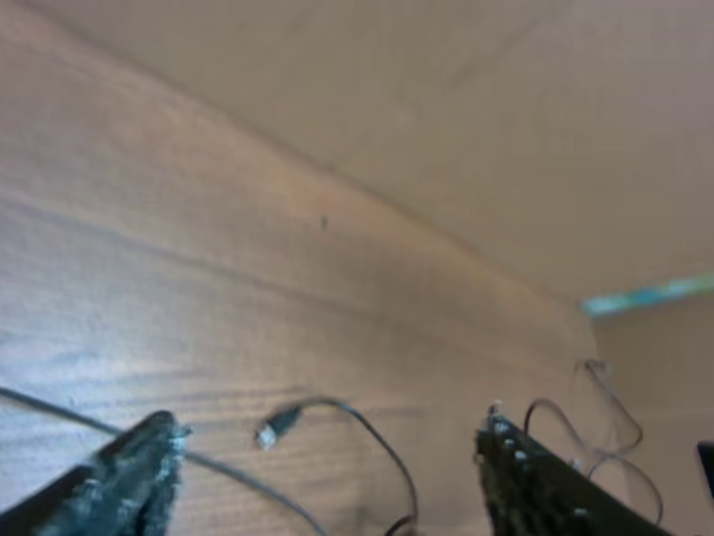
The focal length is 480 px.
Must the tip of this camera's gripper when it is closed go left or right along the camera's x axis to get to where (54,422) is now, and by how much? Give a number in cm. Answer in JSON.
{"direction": "left", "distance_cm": 18.5}

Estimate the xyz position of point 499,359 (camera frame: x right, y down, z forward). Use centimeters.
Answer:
(20.4, 13.2, 70.6)

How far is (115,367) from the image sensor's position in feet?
1.08

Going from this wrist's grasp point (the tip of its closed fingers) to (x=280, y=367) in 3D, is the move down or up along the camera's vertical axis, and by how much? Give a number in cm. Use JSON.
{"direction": "down", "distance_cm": 5.4}

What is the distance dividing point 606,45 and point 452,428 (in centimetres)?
42.5

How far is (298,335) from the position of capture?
455mm

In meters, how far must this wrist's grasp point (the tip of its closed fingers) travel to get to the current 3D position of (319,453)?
0.36

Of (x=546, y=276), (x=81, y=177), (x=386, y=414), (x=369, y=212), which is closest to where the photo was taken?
(x=81, y=177)

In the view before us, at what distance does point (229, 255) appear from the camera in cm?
42.7

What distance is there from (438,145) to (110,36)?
0.34m

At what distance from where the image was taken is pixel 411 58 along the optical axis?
43.2 centimetres

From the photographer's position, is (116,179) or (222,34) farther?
(222,34)

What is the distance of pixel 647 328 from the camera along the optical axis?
0.95m

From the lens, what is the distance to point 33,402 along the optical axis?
0.944 feet

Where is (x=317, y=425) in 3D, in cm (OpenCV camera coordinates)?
(-3.6, 14.3, 43.9)

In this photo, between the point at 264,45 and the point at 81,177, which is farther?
the point at 264,45

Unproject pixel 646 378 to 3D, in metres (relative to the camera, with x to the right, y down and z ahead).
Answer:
(0.543, 0.209, 0.925)

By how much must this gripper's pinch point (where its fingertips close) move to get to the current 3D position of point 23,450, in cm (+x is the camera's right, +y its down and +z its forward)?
(-19.4, 7.4, 18.1)

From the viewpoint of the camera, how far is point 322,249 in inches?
20.22

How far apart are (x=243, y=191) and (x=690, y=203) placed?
586mm

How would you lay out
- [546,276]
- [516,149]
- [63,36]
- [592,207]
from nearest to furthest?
[63,36] → [516,149] → [592,207] → [546,276]

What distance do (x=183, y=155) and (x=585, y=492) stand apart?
1.393ft

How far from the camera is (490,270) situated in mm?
774

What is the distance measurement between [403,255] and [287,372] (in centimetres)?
24.8

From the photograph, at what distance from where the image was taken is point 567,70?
44.9 centimetres

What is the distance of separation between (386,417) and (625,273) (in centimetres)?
58.4

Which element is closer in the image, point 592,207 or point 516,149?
point 516,149
